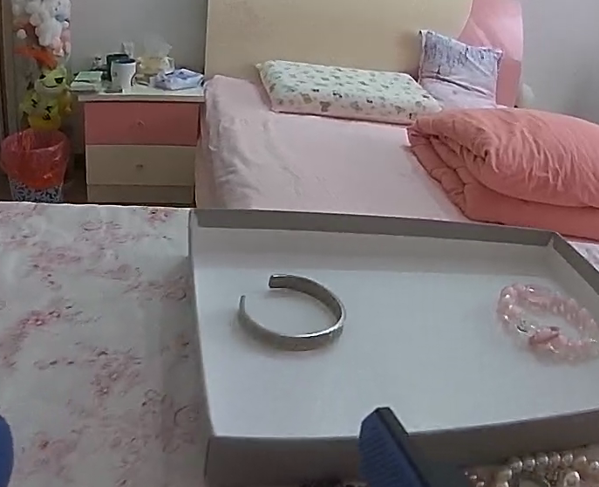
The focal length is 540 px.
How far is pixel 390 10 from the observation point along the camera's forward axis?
215.0cm

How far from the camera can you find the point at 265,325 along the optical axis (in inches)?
12.42

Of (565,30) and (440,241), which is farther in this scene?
(565,30)

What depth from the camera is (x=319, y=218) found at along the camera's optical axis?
39.4 cm

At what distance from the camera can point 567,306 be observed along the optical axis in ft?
1.27

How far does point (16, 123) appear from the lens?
6.721 feet

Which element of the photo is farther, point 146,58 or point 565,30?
point 565,30

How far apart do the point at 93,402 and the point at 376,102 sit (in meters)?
1.76

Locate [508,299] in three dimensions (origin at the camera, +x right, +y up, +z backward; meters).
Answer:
(0.156, -0.038, -0.374)

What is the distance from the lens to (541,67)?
8.200 ft

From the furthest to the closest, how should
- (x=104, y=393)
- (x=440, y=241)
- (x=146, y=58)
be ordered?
(x=146, y=58)
(x=440, y=241)
(x=104, y=393)

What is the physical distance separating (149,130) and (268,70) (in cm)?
50.6

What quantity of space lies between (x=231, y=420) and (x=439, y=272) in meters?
0.22

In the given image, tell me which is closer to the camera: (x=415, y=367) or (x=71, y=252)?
(x=415, y=367)

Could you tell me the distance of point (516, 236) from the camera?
1.450 ft

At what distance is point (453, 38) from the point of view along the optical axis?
2.24 m

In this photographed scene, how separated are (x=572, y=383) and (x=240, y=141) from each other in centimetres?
132.1

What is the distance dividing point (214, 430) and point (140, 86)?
1.90 m

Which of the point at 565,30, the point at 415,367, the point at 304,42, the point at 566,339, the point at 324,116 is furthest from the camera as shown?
the point at 565,30

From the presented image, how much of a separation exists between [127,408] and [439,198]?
4.131 ft

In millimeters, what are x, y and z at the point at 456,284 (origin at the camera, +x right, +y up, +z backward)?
(121, -30, -398)

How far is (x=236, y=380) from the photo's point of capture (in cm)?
27.3

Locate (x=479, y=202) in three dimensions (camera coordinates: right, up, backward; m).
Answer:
(0.455, 0.107, -1.295)
